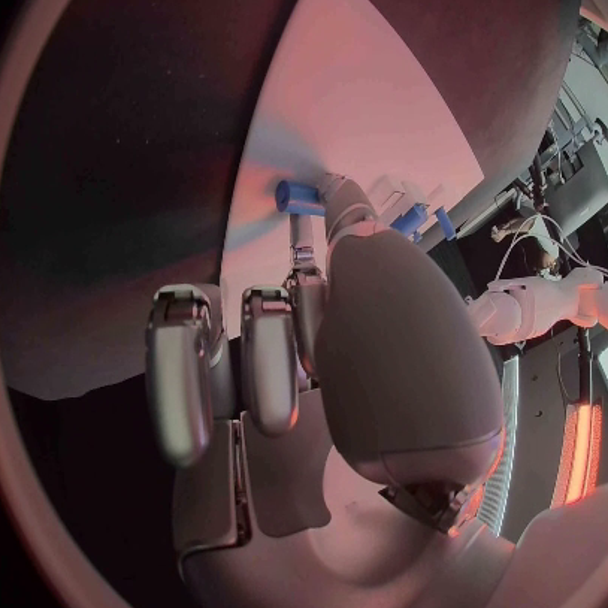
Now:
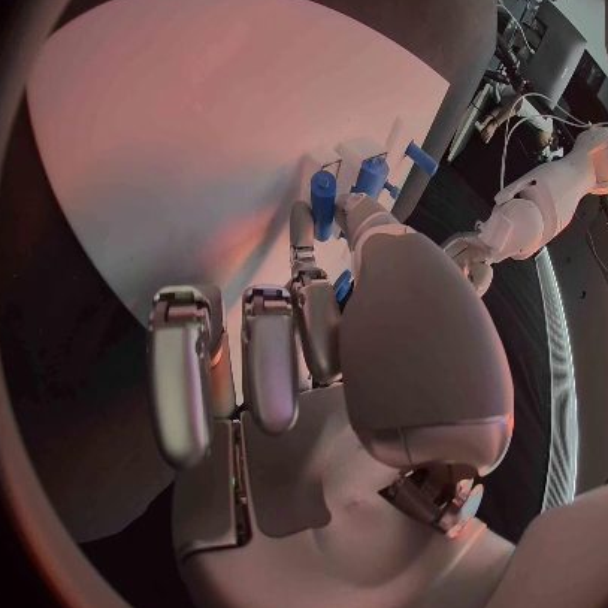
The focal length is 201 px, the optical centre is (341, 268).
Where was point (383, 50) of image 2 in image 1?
[455, 137]
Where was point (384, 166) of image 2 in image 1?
[424, 214]
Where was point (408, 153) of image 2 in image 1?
[437, 213]
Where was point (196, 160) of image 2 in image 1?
[341, 136]
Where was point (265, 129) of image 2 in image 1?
[379, 146]
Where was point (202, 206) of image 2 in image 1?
[323, 165]
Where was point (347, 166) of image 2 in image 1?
[404, 200]
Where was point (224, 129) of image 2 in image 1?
[364, 131]
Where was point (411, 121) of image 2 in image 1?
[449, 192]
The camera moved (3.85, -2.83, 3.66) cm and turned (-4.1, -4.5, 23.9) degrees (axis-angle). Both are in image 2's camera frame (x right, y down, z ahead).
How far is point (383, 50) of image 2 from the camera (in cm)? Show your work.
Match in image 1: (455, 137)
Lens distortion: too large to triangulate
Depth ≈ 10.0 cm
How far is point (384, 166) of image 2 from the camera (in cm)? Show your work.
Match in image 1: (424, 214)
Lens distortion: too large to triangulate
Depth ≈ 14.3 cm
